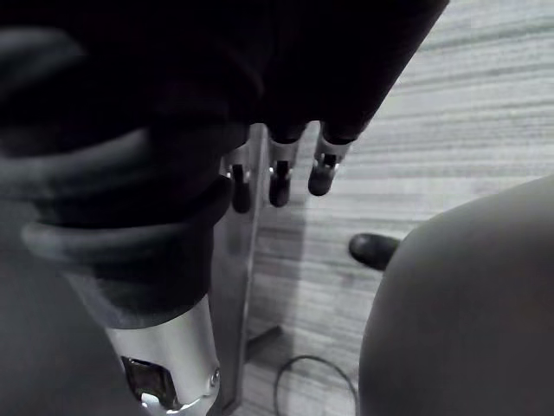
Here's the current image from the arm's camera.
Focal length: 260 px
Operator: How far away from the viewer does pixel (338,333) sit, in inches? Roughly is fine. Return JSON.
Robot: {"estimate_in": 23}
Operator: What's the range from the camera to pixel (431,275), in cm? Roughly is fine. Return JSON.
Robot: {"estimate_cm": 16}
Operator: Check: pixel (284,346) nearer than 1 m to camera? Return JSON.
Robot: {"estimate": true}
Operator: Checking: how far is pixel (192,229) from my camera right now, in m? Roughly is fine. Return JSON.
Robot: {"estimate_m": 0.06}
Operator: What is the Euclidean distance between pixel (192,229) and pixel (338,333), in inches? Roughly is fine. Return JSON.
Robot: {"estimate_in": 24}
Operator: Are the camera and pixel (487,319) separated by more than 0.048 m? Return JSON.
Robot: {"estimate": true}
